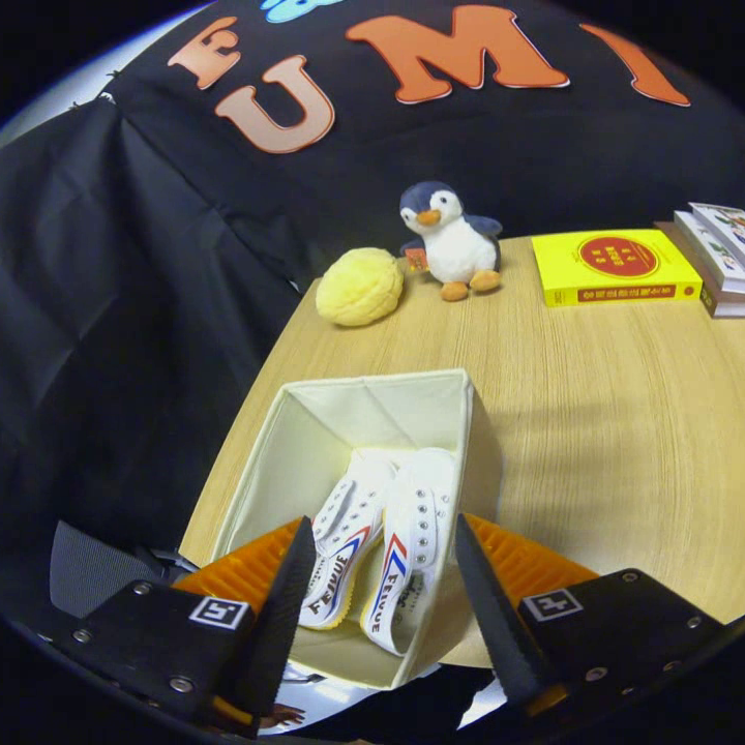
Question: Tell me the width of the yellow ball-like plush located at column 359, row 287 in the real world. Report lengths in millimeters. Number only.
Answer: 152

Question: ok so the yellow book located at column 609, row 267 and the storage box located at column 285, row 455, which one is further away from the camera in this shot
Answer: yellow book

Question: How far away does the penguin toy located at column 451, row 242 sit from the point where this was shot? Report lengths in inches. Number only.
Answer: 19.6

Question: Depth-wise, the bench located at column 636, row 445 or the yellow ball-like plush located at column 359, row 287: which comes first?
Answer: bench

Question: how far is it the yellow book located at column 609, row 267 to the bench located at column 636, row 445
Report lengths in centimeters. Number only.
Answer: 31.7

